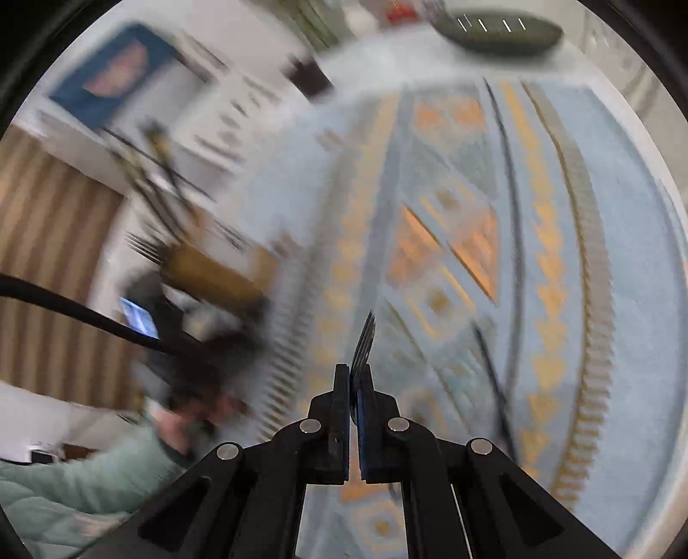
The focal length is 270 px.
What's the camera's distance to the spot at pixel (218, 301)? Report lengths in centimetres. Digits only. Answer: 26.7
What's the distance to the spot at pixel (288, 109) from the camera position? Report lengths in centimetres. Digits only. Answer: 49.1
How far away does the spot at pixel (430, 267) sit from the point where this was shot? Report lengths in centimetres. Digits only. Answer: 22.1
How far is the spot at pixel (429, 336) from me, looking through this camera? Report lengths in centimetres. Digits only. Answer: 20.5
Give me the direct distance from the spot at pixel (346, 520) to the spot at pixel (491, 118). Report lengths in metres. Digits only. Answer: 0.470
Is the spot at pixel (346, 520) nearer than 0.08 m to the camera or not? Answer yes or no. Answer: no
